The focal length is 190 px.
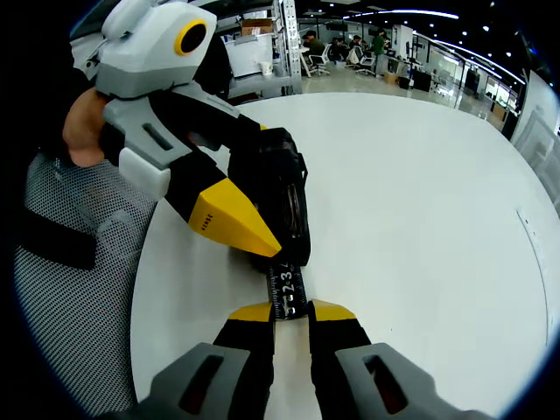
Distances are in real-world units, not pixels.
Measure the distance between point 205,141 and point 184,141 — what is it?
0.211ft

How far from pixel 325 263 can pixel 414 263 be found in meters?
0.079

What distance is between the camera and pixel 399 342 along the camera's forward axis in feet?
0.303

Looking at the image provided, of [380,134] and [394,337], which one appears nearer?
[394,337]

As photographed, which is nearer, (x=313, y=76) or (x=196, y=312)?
(x=196, y=312)

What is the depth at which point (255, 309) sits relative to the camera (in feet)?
0.298

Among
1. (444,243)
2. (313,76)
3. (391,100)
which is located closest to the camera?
(444,243)

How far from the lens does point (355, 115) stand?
29.2 cm

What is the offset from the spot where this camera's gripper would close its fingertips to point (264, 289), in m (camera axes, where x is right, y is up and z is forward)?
(-0.021, 0.005, 0.008)

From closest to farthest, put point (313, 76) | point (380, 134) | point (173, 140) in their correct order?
point (173, 140) < point (380, 134) < point (313, 76)

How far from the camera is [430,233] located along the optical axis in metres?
0.141

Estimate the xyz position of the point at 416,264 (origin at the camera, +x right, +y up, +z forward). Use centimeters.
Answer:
(11.1, -4.3, 12.6)

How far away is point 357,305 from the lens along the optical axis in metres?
0.116

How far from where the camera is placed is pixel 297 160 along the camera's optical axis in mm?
104

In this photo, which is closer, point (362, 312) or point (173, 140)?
point (173, 140)

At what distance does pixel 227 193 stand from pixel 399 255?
140 millimetres

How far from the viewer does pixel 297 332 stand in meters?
0.111

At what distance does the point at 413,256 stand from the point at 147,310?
250mm

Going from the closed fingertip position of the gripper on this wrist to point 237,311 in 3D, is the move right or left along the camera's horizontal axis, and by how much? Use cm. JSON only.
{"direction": "left", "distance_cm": 3.0}

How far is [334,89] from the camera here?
246.4 centimetres

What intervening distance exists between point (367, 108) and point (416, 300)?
1.178 ft

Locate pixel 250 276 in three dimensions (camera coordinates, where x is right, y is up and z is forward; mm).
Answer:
(-29, -49, 141)

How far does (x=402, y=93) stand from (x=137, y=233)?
4.095 metres

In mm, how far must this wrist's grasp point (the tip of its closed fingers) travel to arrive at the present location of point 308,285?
16

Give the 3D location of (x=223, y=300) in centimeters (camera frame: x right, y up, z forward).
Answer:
(-5.0, -6.8, 12.9)

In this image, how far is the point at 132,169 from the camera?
0.212 ft

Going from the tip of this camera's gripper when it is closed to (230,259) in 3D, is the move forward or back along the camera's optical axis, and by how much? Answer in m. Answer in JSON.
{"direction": "forward", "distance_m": 0.026}
